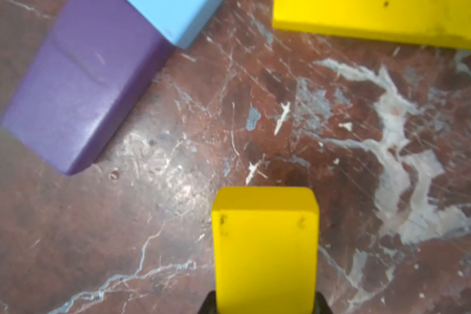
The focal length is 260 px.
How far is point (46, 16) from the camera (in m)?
0.096
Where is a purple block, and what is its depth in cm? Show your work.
Location: (100, 58)
Endpoints: (30, 148), (132, 7)
Size in the image = √((132 − 30)² + (148 − 7)²) = 174 px
Actual size ≈ 5.9 cm
Distance = focal length × actual size ÷ size in the image = 260 × 5.9 ÷ 174 = 8.8 cm
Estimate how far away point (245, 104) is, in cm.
10.1
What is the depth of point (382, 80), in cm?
9.7
